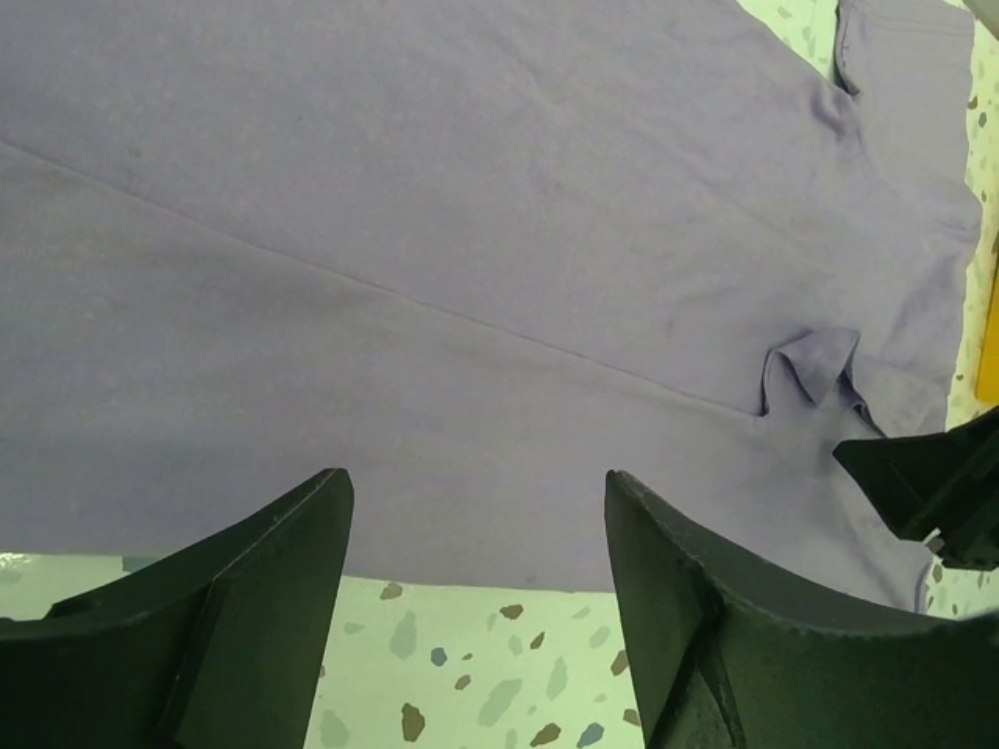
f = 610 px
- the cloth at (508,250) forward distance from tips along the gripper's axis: 6.1 inches
